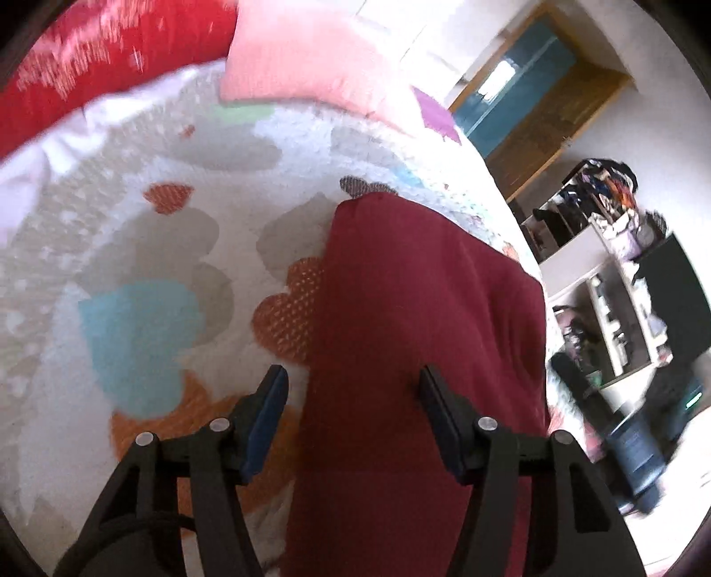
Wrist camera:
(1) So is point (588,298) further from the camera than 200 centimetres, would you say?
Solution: no
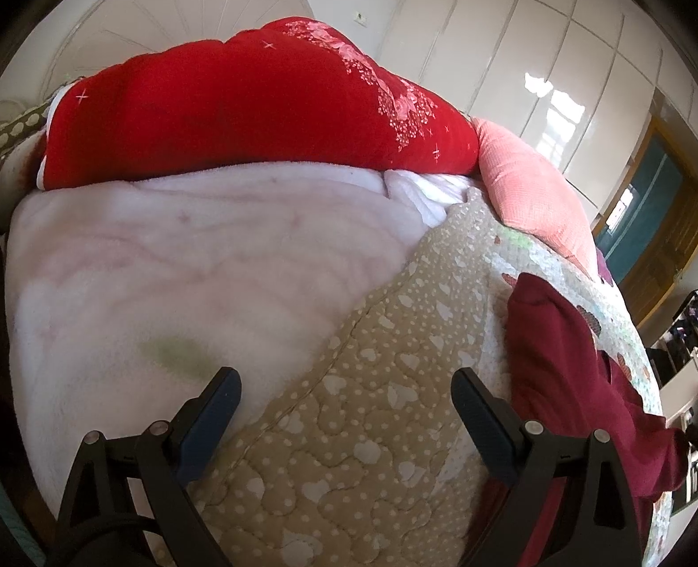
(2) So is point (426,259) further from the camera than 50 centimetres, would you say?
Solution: no
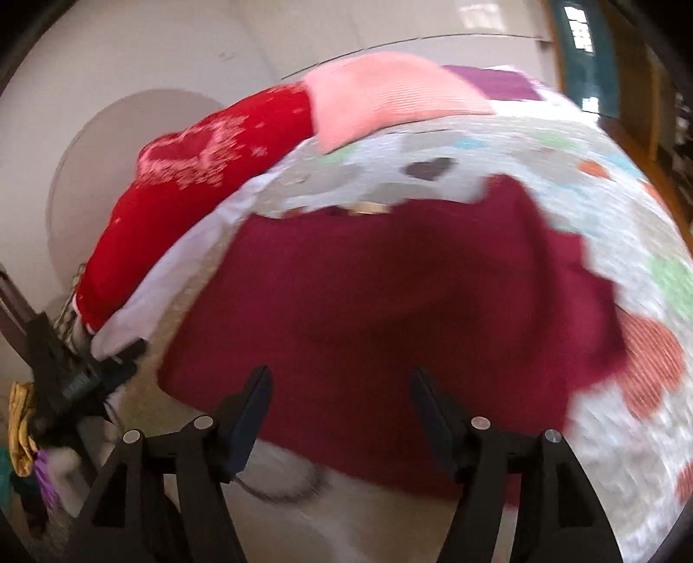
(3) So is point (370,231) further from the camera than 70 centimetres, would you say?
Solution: no
